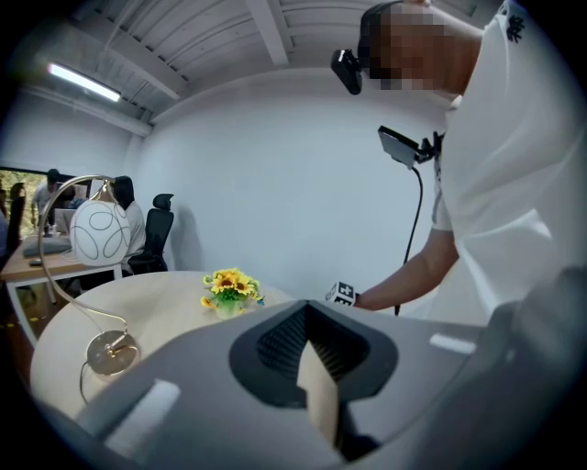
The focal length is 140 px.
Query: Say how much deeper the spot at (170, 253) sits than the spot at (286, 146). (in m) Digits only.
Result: 0.363
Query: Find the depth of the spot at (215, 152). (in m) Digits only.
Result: 1.180
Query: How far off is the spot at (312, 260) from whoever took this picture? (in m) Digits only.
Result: 1.015
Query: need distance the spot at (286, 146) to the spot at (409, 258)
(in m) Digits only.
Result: 1.307
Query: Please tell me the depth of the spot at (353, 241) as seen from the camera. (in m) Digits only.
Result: 0.950
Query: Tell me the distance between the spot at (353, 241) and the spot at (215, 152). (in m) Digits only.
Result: 1.532
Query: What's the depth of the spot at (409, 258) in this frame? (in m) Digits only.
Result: 0.869
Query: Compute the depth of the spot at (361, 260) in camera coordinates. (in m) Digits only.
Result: 0.943
